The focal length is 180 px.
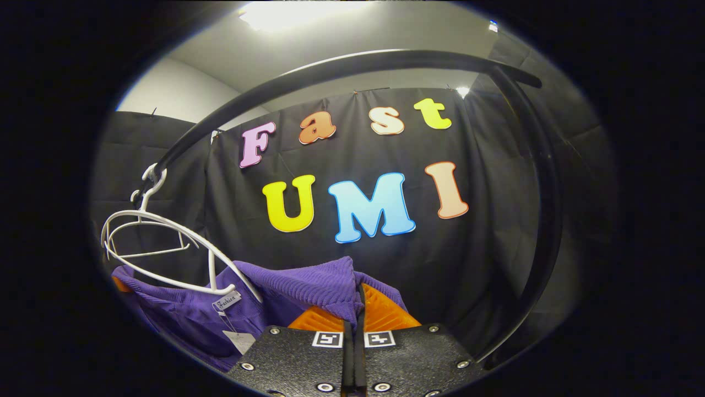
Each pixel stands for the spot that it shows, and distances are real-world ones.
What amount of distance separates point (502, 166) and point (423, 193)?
42.4 centimetres

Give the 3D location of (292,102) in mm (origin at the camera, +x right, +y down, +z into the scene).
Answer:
(-939, -1757, 2193)

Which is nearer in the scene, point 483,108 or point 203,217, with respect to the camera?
point 483,108

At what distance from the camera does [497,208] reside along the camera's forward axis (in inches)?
23.78

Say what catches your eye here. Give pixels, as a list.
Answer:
- purple garment [308,284]
- paper tag [239,341]

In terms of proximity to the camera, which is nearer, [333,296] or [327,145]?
[333,296]

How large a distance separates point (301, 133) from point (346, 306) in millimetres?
1056

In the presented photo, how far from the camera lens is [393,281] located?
2.382 ft

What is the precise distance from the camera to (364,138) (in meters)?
0.868

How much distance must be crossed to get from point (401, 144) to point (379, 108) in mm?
312

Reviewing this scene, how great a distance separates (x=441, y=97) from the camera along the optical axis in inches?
34.02

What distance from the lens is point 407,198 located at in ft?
2.539

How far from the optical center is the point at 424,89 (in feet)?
2.960

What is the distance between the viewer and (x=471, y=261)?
682 millimetres

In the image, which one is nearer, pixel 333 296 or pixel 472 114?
pixel 333 296

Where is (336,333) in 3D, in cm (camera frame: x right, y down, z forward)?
(-0.9, 7.8, 6.9)

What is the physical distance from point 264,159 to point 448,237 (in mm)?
1112

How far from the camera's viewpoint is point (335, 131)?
0.912 metres
